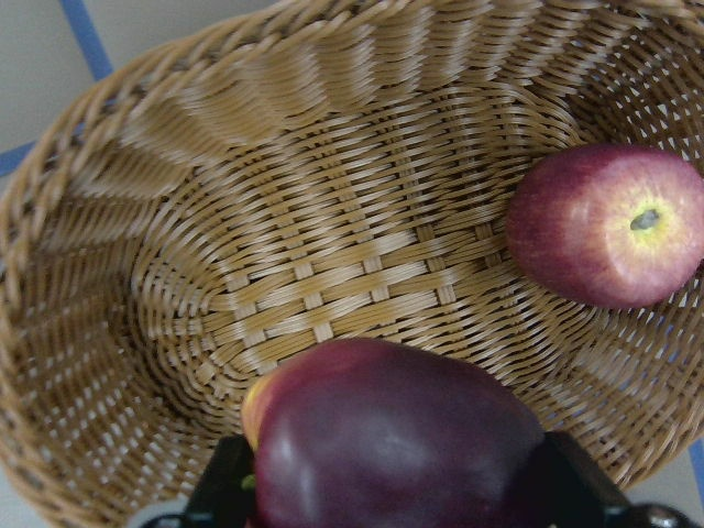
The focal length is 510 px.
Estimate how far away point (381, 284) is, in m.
0.268
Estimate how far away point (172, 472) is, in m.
0.243
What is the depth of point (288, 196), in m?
0.256
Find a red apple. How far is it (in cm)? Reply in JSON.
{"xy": [605, 219], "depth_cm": 21.8}
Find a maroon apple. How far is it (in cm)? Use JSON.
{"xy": [370, 431], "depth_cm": 13.9}
